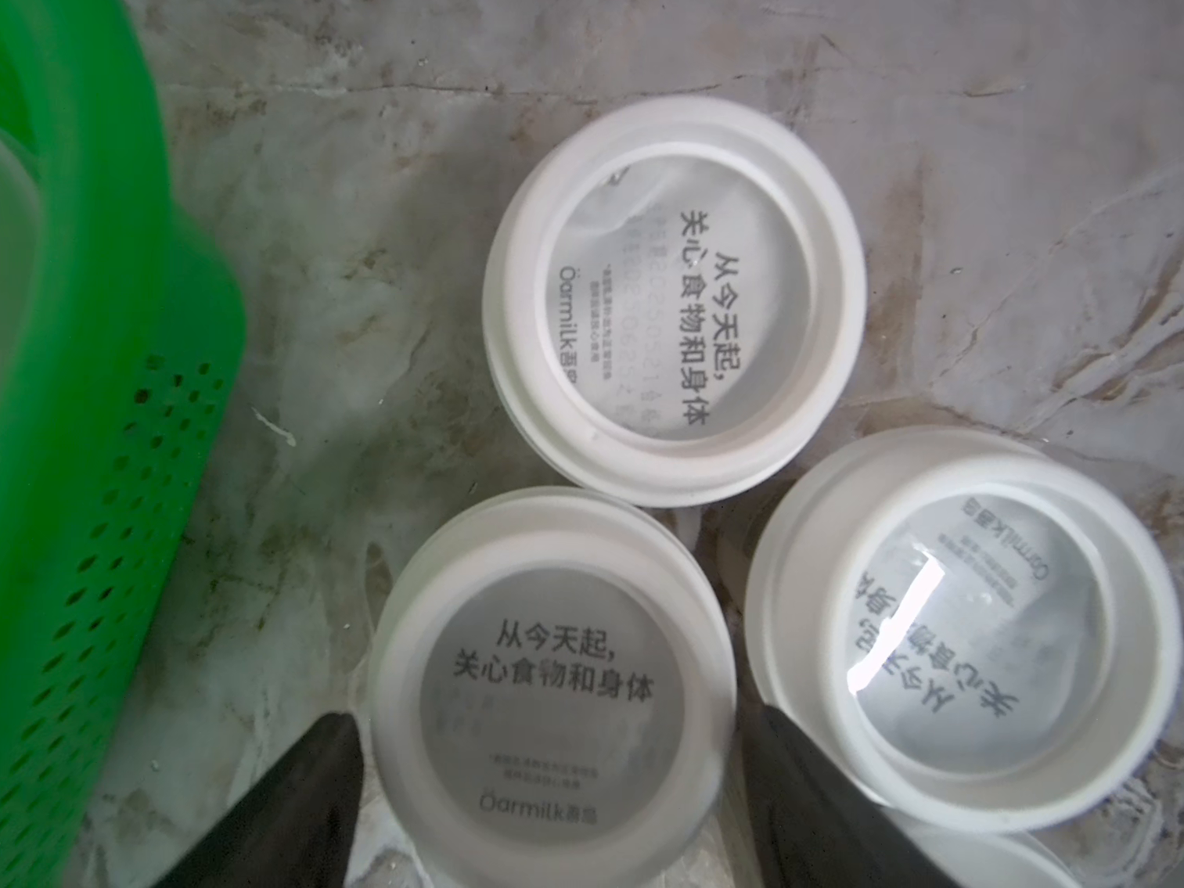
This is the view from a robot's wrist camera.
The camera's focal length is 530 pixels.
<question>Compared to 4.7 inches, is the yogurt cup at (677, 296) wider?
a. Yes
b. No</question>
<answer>b. No</answer>
